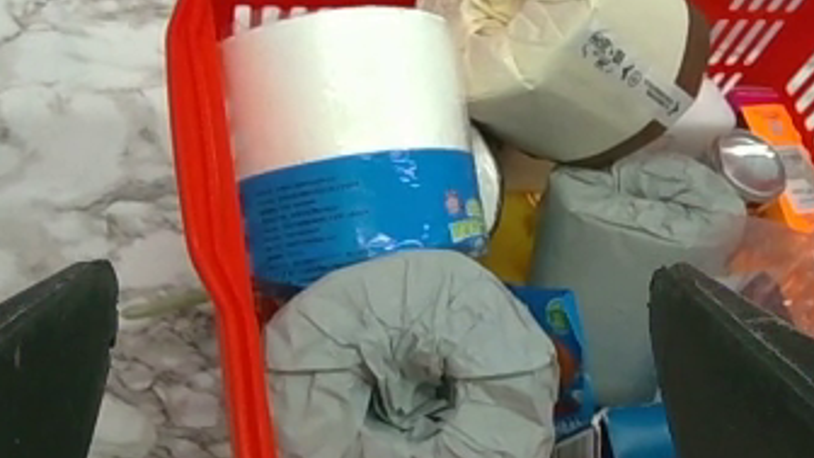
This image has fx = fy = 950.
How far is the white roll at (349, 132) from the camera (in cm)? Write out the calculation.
Physical span ≈ 10.3 cm
Edges: (330, 10), (369, 257)
Span in pixels = √((369 − 330)² + (257 − 10)²) = 250 px
Depth = focal length × physical span ÷ span in pixels = 950 × 10.3 ÷ 250 = 39.1 cm
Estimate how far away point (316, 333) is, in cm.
34.2
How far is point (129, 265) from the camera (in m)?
0.574
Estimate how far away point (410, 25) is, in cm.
40.6
